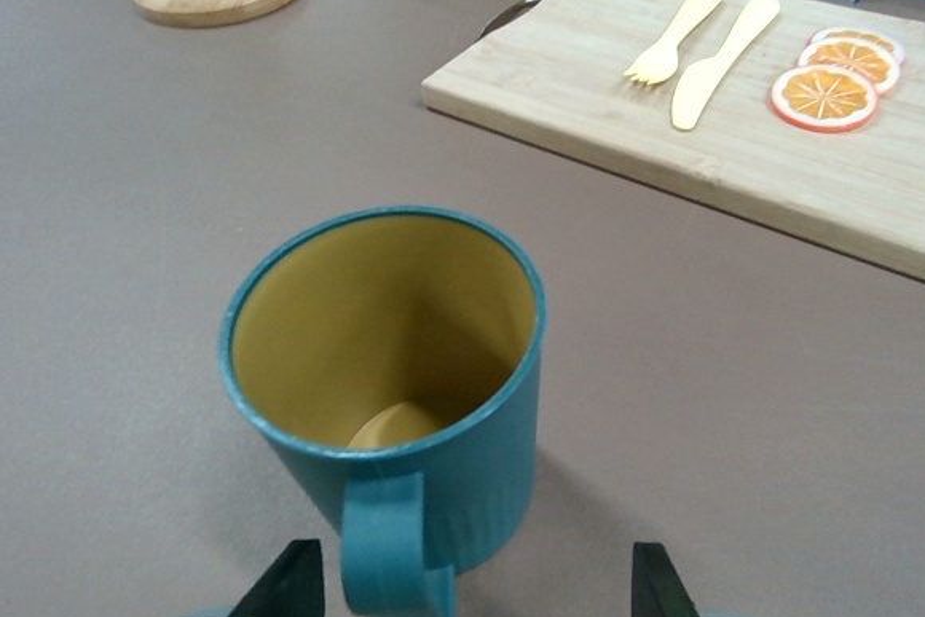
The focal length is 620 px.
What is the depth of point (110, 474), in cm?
23.8
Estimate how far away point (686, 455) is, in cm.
23.7
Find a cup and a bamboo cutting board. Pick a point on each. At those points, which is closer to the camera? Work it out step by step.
Cup: at (380, 343), depth: about 22.6 cm
Bamboo cutting board: at (913, 193), depth: about 30.7 cm
Depths: 22.6 < 30.7
Closer to the camera: cup
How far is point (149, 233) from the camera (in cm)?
32.7
